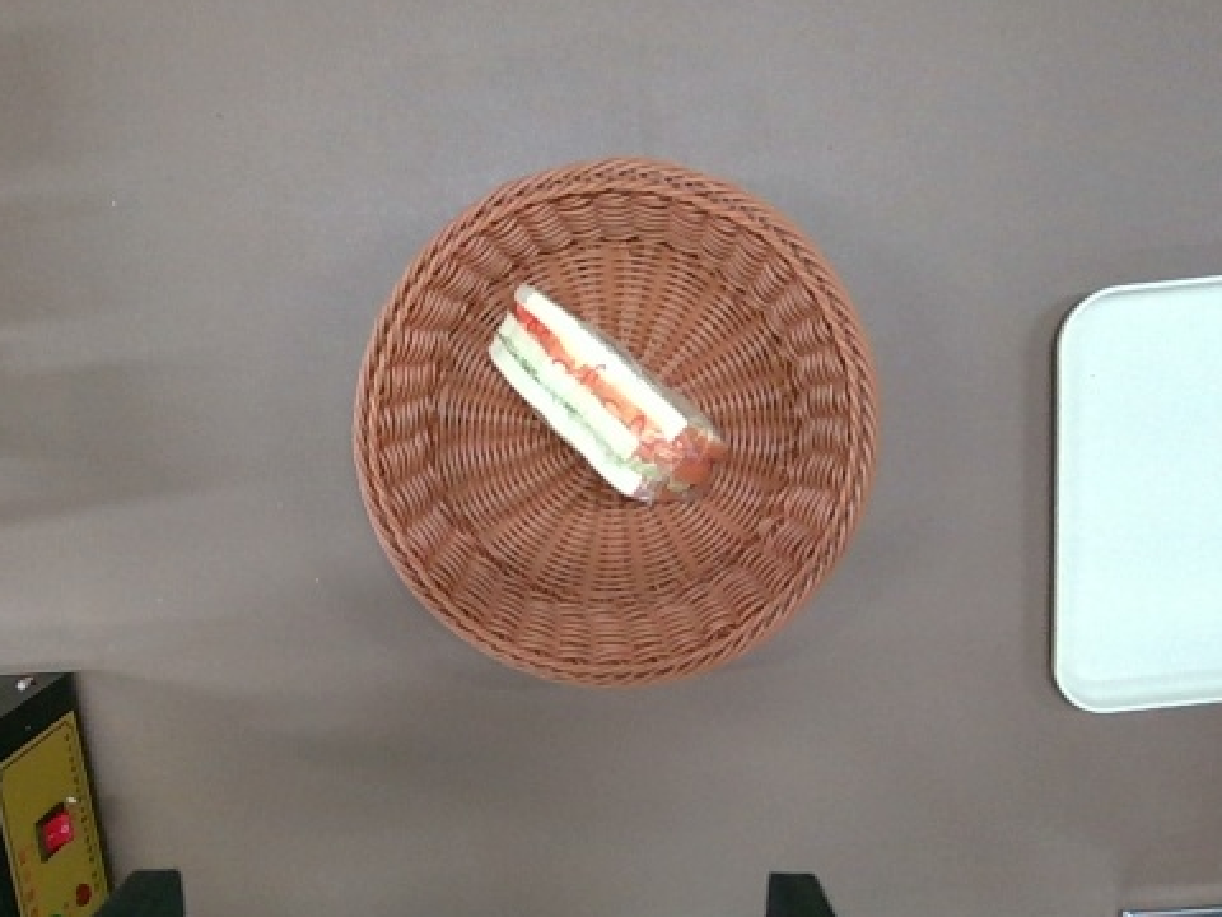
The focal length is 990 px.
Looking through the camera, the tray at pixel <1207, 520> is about 24.0 inches away.
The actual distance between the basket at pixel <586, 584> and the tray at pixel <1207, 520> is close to 15.3 inches.
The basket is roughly 11.4 inches across.
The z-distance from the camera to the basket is 24.3 inches.
